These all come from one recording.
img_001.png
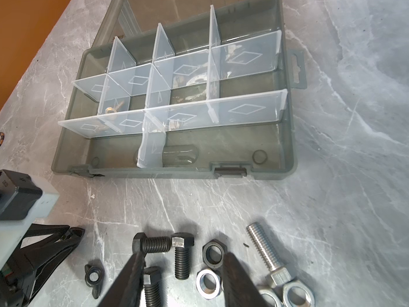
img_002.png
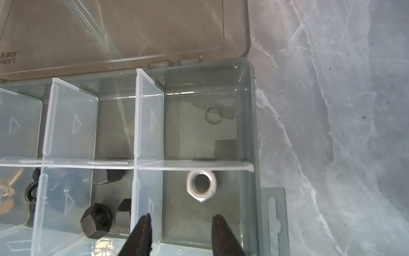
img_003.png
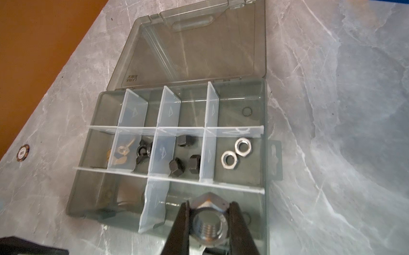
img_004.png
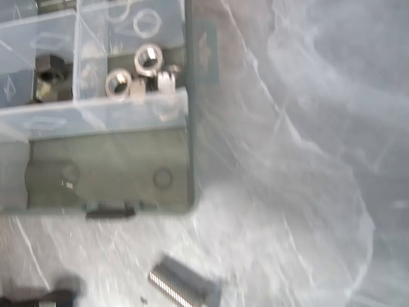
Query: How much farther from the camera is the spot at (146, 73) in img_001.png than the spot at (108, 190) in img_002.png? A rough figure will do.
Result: 81 millimeters.
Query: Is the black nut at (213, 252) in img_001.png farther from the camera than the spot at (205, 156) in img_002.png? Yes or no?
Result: Yes.
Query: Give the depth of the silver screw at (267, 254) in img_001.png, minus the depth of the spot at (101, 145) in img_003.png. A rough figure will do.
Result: -126 millimeters.
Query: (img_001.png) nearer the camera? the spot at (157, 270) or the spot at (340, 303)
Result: The spot at (340, 303).
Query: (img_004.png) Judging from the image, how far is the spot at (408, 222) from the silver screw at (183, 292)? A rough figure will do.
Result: 151 millimeters.
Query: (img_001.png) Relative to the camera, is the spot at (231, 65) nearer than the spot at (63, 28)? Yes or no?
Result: Yes.
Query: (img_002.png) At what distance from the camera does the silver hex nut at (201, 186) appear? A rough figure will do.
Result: 165 millimeters.
